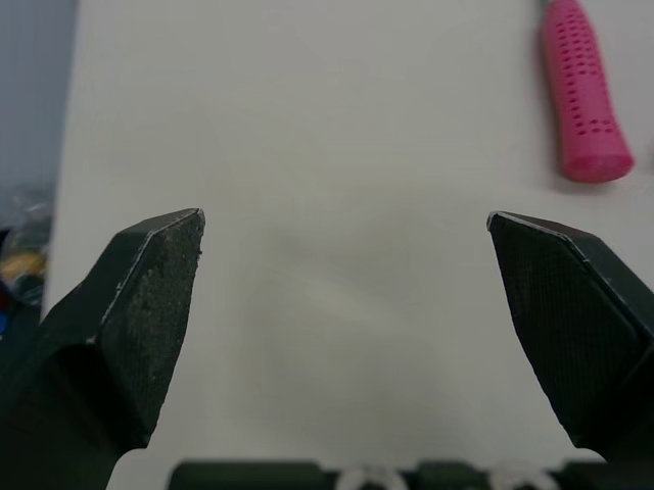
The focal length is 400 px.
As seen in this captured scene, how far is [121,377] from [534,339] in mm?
75

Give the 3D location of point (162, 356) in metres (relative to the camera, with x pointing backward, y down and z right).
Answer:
(-0.073, 0.021, -0.030)

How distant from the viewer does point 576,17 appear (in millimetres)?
197

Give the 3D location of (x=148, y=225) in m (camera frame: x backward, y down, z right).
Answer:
(-0.078, -0.004, -0.035)

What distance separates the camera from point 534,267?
0.08m

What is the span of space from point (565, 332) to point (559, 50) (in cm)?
17.9

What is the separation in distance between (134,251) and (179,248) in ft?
0.05

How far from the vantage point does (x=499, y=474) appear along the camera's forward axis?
5.4 centimetres

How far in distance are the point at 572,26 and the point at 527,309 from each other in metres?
0.18

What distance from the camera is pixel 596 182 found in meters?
0.16

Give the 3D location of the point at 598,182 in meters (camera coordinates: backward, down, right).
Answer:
(-0.163, -0.026, 0.113)

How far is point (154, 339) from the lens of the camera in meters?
0.07

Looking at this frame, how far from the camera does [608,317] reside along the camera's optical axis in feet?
0.20

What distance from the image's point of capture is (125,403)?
0.06m

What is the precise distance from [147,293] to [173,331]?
14mm

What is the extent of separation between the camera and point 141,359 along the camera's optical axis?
6.4 centimetres

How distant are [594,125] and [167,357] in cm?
18.5

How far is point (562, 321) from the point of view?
0.231 ft
